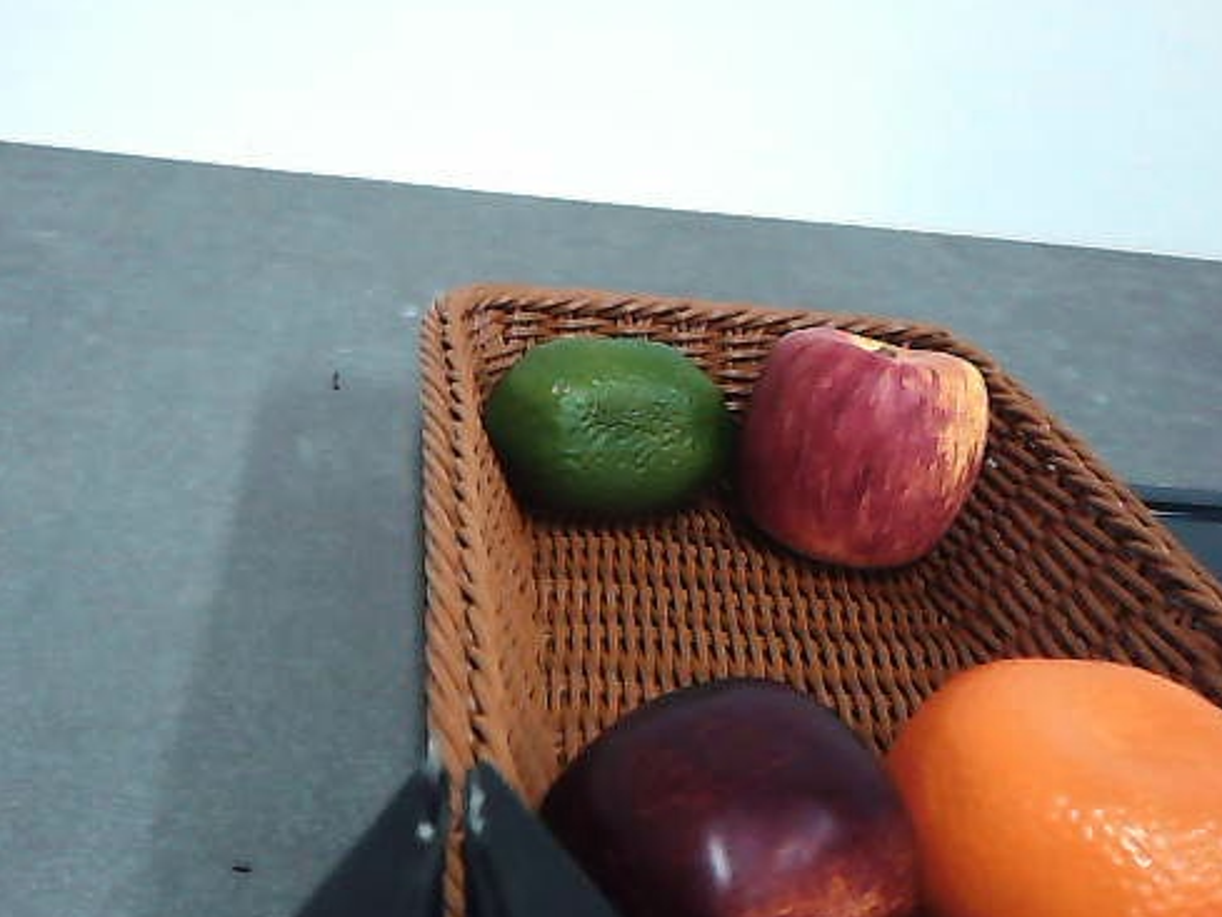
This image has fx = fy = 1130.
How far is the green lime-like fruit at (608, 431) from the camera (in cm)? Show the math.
Real size ~ 5.8 cm
Edge pixels: (608, 338), (608, 520)
Size in pixels = 520 - 338 = 182 px
Distance from the camera = focal length * real size / size in pixels = 1130 * 5.8 / 182 = 36.0 cm
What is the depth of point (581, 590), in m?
0.340
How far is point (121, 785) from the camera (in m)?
0.274
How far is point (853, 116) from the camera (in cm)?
69.8
